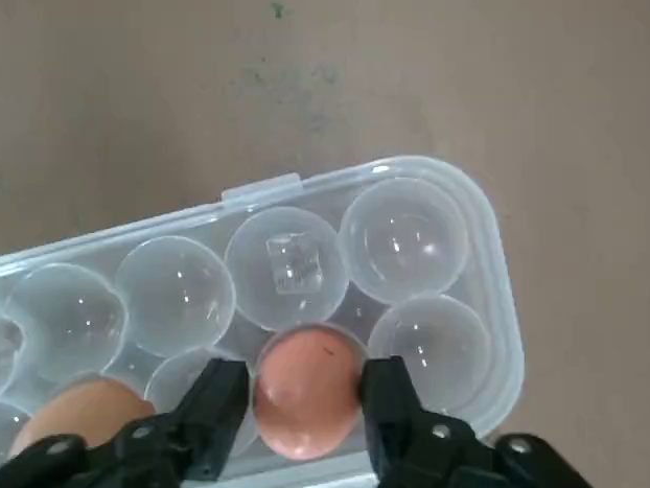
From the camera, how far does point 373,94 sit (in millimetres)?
184

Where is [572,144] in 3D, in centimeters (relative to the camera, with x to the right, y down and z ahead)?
(11.1, -4.5, 18.0)

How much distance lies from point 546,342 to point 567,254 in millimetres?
42

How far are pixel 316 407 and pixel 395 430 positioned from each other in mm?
35

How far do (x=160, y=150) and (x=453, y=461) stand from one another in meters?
0.174

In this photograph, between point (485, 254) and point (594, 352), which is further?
point (594, 352)

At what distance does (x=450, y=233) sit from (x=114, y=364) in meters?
0.150

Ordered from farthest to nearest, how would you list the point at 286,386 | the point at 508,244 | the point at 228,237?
the point at 508,244 > the point at 228,237 > the point at 286,386

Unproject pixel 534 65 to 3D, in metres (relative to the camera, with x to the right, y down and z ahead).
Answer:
(0.094, -0.080, 0.179)

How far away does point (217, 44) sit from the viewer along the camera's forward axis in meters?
0.187

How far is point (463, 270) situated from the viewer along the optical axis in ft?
0.519

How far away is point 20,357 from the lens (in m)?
0.176

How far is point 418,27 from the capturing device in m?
0.182

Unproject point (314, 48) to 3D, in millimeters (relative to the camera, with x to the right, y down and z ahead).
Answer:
(-5, -89, 185)

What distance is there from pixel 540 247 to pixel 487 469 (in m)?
0.125

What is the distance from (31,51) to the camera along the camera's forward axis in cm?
19.2

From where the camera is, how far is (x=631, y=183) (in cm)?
17.9

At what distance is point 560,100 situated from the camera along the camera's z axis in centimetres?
17.9

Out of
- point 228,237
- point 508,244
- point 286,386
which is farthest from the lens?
point 508,244

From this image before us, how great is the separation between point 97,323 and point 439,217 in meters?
0.153

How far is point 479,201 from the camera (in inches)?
5.63

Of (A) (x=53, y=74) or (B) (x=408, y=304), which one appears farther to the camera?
(A) (x=53, y=74)

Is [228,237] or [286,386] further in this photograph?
[228,237]
